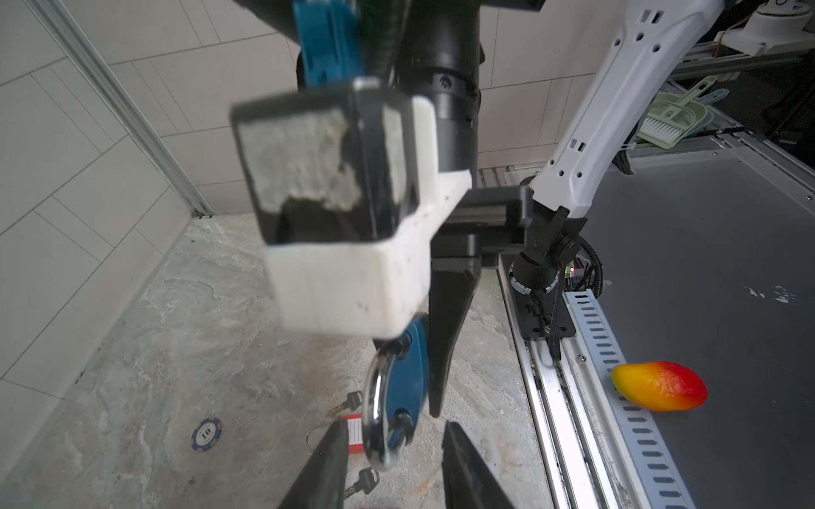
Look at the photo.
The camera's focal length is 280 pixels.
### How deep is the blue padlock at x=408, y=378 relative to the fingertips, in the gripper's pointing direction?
It's 0.026 m.

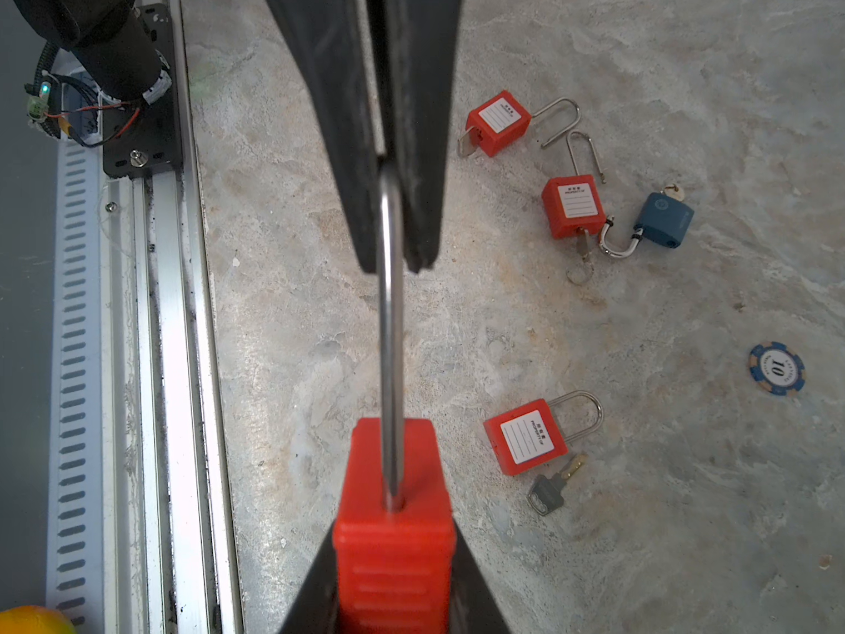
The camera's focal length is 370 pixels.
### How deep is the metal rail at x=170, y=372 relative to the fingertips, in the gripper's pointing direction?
It's 0.199 m.

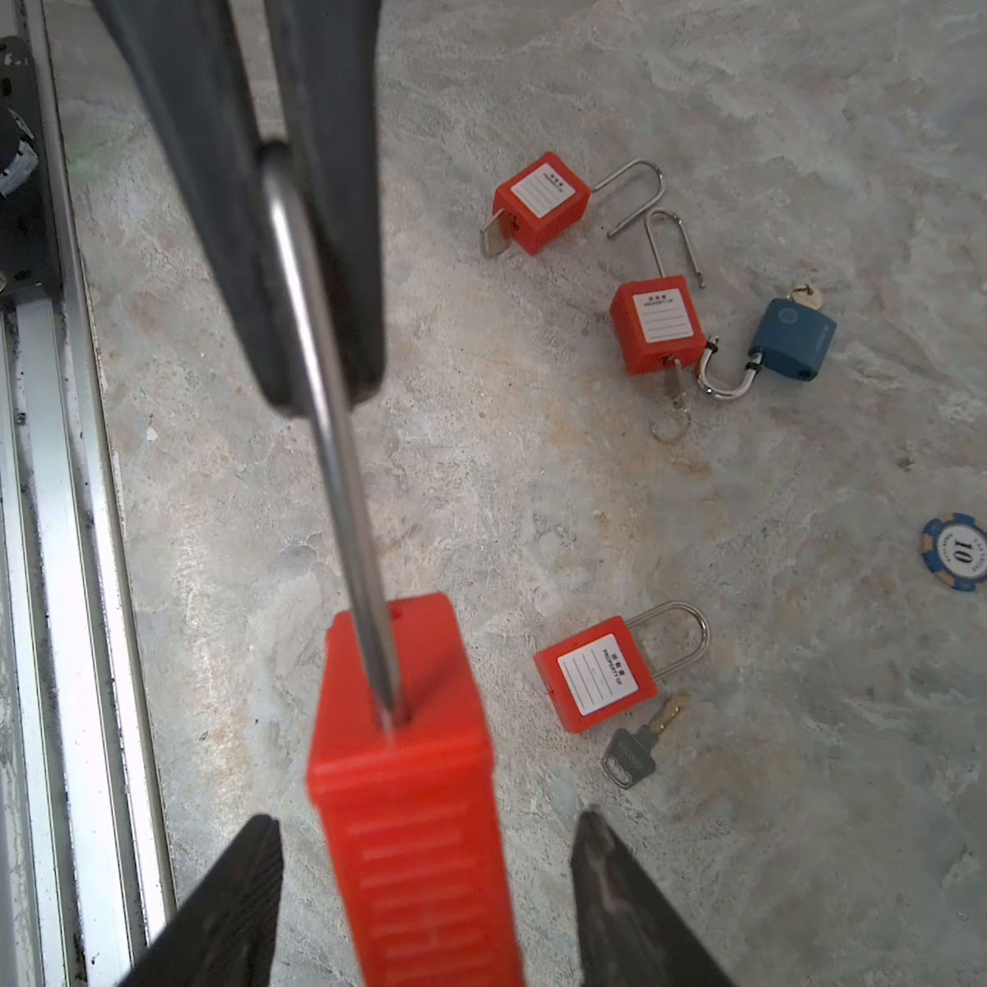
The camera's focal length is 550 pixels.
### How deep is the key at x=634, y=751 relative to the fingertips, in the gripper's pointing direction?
It's 0.137 m.

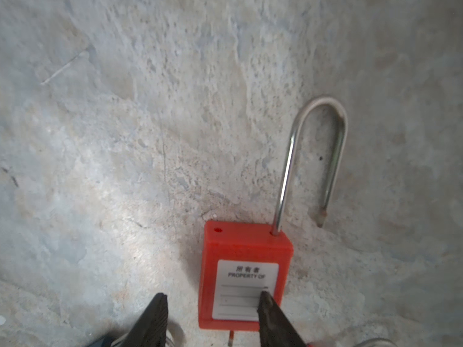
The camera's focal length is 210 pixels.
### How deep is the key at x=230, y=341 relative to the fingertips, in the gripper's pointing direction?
It's 0.013 m.

